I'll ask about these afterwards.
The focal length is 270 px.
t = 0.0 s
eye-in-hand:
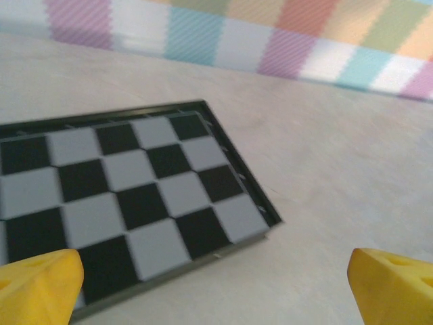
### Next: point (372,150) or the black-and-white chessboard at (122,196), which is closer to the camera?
The black-and-white chessboard at (122,196)

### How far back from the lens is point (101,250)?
Approximately 7.8 inches

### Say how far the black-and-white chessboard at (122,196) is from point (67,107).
Approximately 6.8 inches

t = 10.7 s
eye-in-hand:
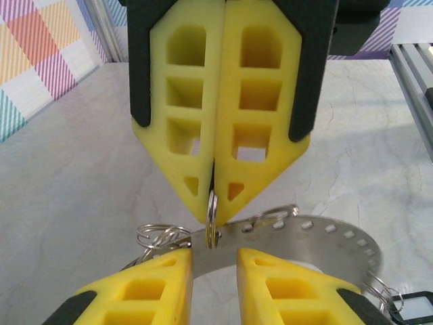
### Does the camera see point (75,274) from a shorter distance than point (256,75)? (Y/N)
N

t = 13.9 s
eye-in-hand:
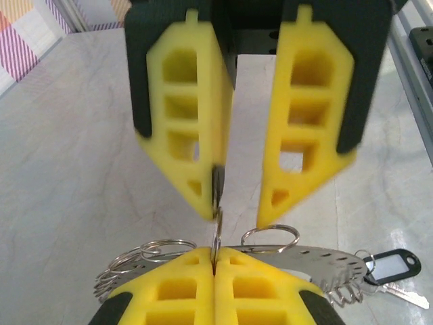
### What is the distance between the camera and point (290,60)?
Approximately 2.7 inches

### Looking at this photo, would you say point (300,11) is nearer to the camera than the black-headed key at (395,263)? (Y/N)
Y

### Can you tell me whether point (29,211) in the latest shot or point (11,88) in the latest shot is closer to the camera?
Point (29,211) in the latest shot

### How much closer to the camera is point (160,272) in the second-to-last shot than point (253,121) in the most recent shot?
11.0 inches

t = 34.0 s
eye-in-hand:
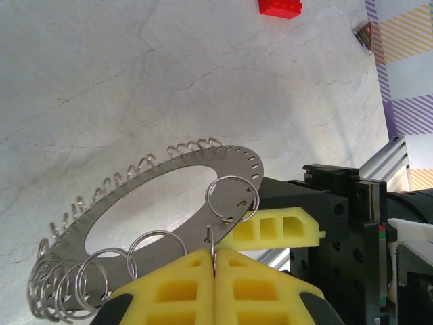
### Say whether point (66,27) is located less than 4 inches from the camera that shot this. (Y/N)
N

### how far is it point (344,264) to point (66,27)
Approximately 10.6 inches

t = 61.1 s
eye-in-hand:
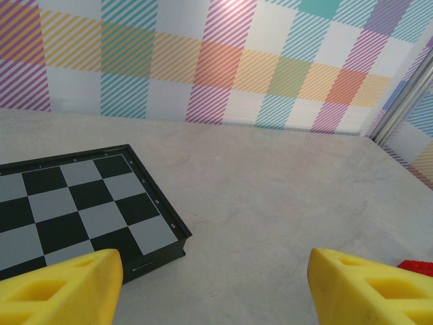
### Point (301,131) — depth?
Approximately 26.9 inches

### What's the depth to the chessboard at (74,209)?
Approximately 11.3 inches

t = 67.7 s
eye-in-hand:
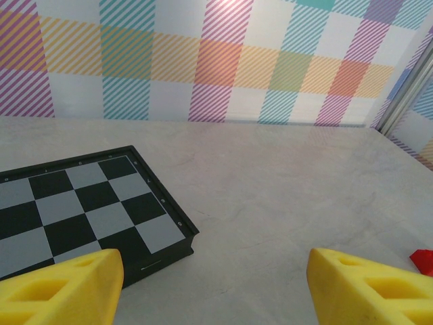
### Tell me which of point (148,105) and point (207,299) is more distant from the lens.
Point (148,105)

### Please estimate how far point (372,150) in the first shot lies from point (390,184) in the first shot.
Approximately 2.7 inches

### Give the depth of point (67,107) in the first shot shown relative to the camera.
Approximately 12.9 inches

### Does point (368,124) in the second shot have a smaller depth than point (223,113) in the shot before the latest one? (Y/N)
Y

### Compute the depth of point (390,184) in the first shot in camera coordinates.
Approximately 15.4 inches

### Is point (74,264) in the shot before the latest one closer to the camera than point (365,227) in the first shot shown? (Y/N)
Y

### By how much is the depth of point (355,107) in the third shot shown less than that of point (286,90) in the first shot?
16.1 inches

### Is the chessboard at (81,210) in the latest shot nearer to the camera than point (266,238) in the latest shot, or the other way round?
The chessboard at (81,210) in the latest shot

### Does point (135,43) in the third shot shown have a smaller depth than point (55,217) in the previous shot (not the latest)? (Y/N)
Y

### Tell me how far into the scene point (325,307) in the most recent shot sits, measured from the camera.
Approximately 3.2 inches

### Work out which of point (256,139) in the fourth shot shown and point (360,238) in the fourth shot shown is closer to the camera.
Point (360,238) in the fourth shot shown

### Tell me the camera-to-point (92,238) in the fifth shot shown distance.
Approximately 10.4 inches

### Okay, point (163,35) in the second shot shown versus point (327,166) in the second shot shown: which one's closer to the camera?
Point (163,35) in the second shot shown

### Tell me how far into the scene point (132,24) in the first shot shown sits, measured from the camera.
Approximately 16.2 inches

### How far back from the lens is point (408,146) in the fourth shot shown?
Approximately 24.6 inches

